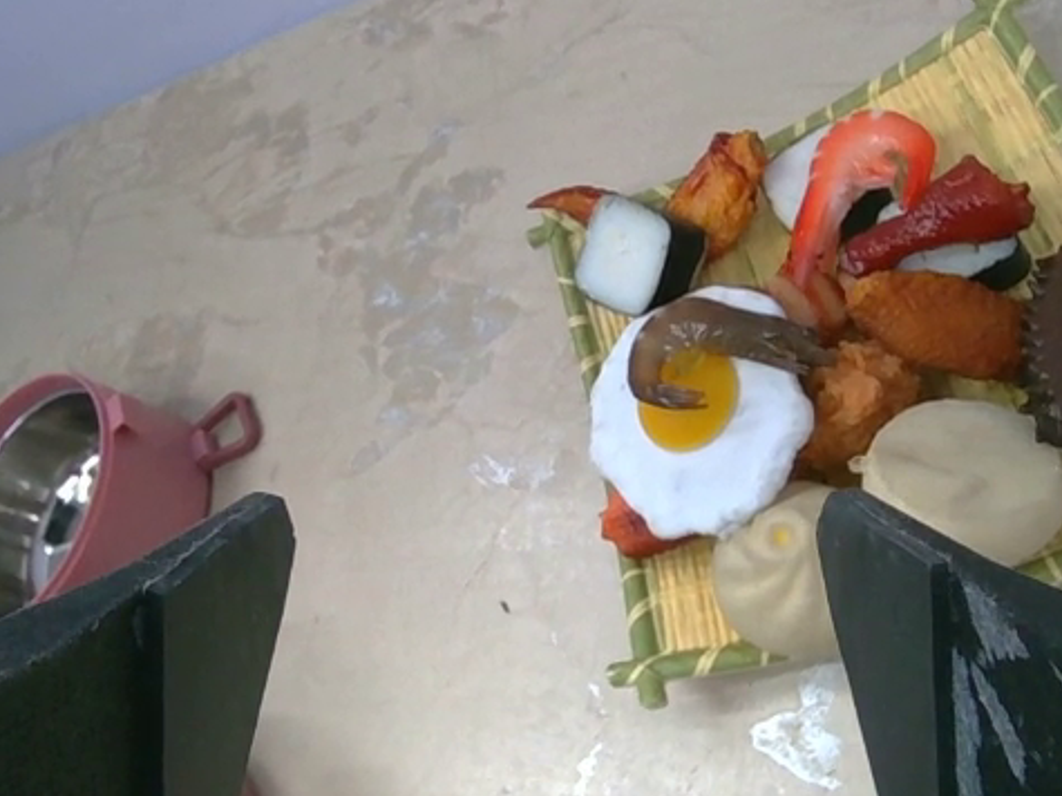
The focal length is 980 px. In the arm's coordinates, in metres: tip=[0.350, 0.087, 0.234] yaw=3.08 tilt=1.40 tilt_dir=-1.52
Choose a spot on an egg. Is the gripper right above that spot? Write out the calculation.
Egg: at (698, 463)
Where the gripper would land: (912, 756)
Error right in the image ≈ -0.043 m
Error up in the image ≈ 0.091 m
Image right, in the arm's axes = (cos(yaw), sin(yaw)) = (cos(3.08), sin(3.08)) = (-0.998, 0.062)
Image up, in the arm's axes = (-sin(yaw), cos(yaw)) = (-0.062, -0.998)
Move = error right × image right + error up × image up = -0.043 × (-0.998, 0.062) + 0.091 × (-0.062, -0.998) = (0.037, -0.093) m
Goal = tip + move = (0.350, 0.087) + (0.037, -0.093) = (0.387, -0.006) m
Length of the move = √(0.037² + (-0.093)²) = 0.100 m
Lined up (within 0.02 m)? 0.100 ≥ 0.02, so no
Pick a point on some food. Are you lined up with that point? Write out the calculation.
Food: at (962, 470)
Where the gripper would land: (912, 756)
Error right in the image ≈ 0.040 m
Error up in the image ≈ 0.068 m
Image right, in the arm's axes = (cos(yaw), sin(yaw)) = (cos(3.08), sin(3.08)) = (-0.998, 0.062)
Image up, in the arm's axes = (-sin(yaw), cos(yaw)) = (-0.062, -0.998)
Move = error right × image right + error up × image up = 0.040 × (-0.998, 0.062) + 0.068 × (-0.062, -0.998) = (-0.044, -0.065) m
Goal = tip + move = (0.350, 0.087) + (-0.044, -0.065) = (0.306, 0.022) m
Length of the move = √((-0.044)² + (-0.065)²) = 0.078 m
Lined up (within 0.02 m)? 0.078 ≥ 0.02, so no
